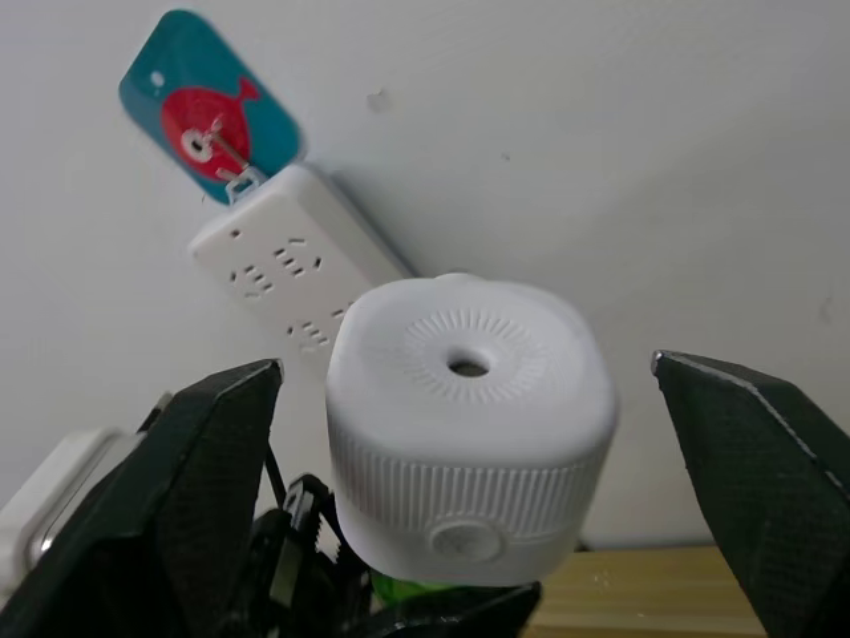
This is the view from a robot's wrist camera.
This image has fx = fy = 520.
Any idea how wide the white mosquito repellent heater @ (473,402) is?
4.7 cm
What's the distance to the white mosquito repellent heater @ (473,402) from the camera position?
8.7 cm
